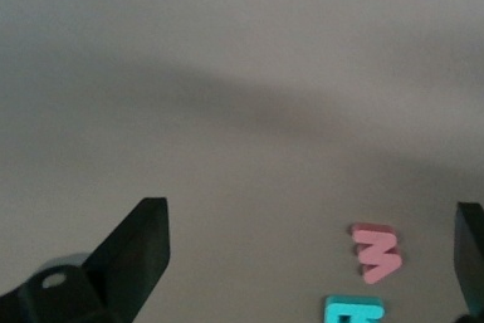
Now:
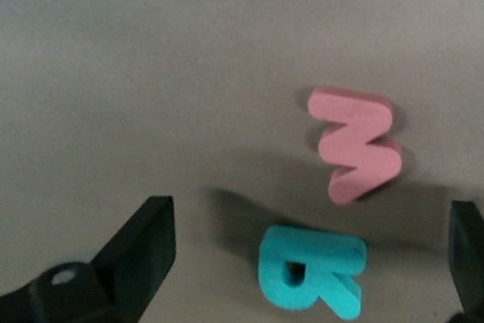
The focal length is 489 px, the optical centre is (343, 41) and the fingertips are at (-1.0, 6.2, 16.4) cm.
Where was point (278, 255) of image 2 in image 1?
[334, 312]
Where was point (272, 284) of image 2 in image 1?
out of view
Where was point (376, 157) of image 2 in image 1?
[389, 259]
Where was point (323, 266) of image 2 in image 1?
[361, 316]
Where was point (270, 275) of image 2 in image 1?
out of view
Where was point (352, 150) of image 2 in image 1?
[375, 256]
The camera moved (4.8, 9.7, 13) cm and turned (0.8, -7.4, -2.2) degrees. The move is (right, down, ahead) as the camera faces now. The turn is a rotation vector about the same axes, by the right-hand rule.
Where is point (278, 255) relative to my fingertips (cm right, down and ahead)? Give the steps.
Match in image 1: (334, 312)
Lens distortion: small
Without the rotation = (334, 312) rotated by (-0.8, 7.4, 2.2) degrees = (387, 323)
Disparity in x = 387 - 278 = 109 px
Pixels from centre = 387 - 343 = 44 px
Depth = (focal length · move right - pixels from centre · move ahead) / disparity = (489 · 4.8 - 44 · 13) / 109 = (2347.2 - 572) / 109 = 1775.2 / 109 = 16.3 cm
Right of the camera = (x - centre x) · depth / focal length = (278 - 343) · 16.3 / 489 = -2.2 cm
Down from the camera = (y - centre y) · depth / focal length = (255 - 41) · 16.3 / 489 = 7.1 cm
From the fingertips = (right, down, depth) - fingertips = (-2.2, 7.1, 16.3) - (-1.0, 6.2, 16.4) = (-1.2, 0.9, -0.1) cm
Between the fingers? yes
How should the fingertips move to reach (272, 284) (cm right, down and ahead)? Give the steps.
Match in image 1: out of view, so can't triangulate
Estimated depth ≈ 15.5 cm
Right of the camera = (x - centre x) · depth / focal length = (272 - 343) · 15.5 / 489 = -2.3 cm
Down from the camera = (y - centre y) · depth / focal length = (284 - 41) · 15.5 / 489 = 7.7 cm
From the fingertips = (right, down, depth) - fingertips = (-2.3, 7.7, 15.5) - (-1.0, 6.2, 16.4) = (-1.3, 1.5, -0.9) cm
Between the fingers? maybe
